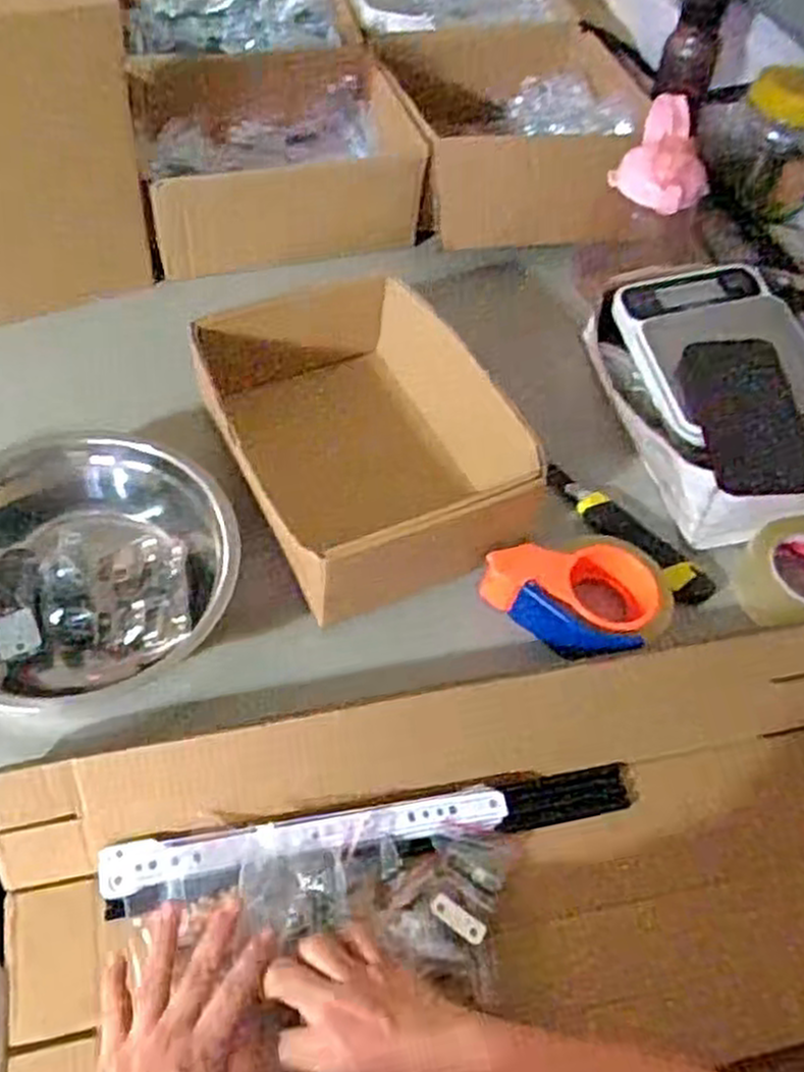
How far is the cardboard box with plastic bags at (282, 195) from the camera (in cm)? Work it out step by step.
Edges: (140, 161), (427, 161)
True size ≈ 35.8 cm
Size in pixels = 427 - 140 = 287 px
Focal length ≈ 820 px
Depth = focal length * true size / size in pixels = 820 * 35.8 / 287 = 102.3 cm
